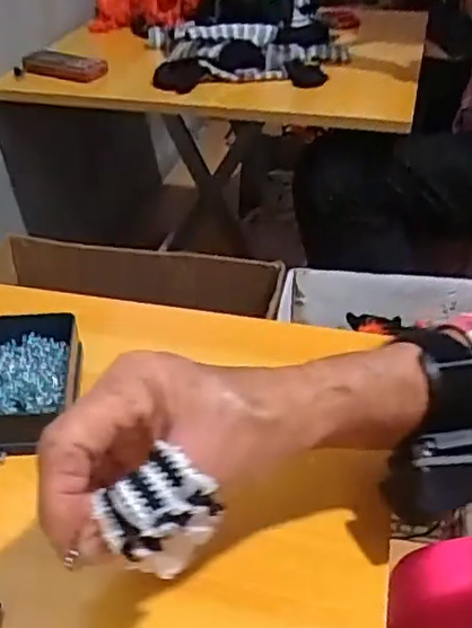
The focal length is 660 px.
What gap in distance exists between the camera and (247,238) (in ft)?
4.674

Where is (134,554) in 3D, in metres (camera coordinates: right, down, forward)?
(-0.040, 0.096, 0.245)

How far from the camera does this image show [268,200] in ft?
4.635

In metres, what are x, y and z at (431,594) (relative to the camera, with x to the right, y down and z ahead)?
(0.107, 0.155, 0.350)

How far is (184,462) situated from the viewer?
254mm

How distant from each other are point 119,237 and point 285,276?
3.565 feet

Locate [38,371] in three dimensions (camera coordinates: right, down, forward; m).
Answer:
(-0.133, 0.040, 0.431)

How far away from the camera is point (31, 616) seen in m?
0.295

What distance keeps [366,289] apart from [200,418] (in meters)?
0.811

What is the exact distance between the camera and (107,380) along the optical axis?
26.3 centimetres

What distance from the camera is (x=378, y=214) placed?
1.047m

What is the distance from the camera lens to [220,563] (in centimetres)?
32.7

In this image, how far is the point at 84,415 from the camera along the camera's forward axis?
0.254m

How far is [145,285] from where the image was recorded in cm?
109.3

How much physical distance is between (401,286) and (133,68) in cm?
57.8
